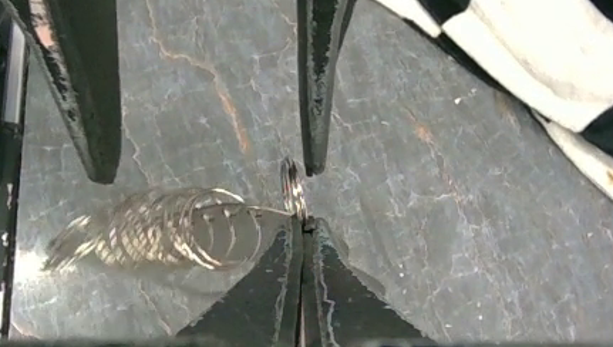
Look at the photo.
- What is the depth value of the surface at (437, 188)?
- About 54.3cm.
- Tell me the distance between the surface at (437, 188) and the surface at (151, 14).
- About 28.7cm.
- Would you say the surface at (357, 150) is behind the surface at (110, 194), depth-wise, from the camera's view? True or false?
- True.
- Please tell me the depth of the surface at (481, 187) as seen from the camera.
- About 55.9cm.
